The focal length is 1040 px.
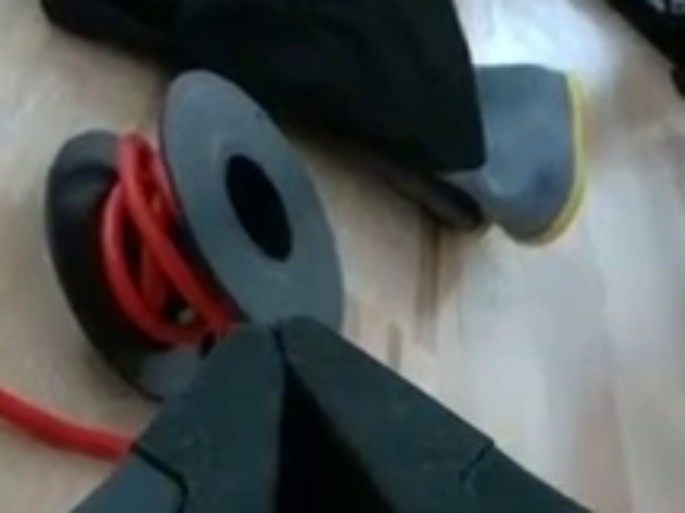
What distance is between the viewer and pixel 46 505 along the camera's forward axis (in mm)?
200

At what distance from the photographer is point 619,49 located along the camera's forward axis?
0.69 meters

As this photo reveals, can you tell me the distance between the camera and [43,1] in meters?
0.28

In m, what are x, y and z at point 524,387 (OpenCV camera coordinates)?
(0.057, 0.042, 0.356)

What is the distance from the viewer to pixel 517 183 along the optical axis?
0.35 m

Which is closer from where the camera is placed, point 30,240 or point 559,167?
point 30,240

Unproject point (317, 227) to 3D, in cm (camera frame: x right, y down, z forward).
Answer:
(-0.7, -0.7, 25.2)

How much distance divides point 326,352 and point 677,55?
2.335 feet

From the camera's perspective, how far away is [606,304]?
44.1 centimetres

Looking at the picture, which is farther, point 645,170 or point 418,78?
point 645,170

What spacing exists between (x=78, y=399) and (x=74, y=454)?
13mm

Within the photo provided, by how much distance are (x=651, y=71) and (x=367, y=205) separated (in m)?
0.42

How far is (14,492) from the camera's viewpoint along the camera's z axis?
19.6 cm

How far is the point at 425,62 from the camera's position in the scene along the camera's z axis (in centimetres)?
34.3

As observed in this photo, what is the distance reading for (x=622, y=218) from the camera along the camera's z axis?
509mm

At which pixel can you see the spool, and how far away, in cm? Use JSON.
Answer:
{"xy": [195, 231], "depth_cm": 20.8}

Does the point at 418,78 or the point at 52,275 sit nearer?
the point at 52,275

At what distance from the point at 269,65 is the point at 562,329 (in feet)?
0.51
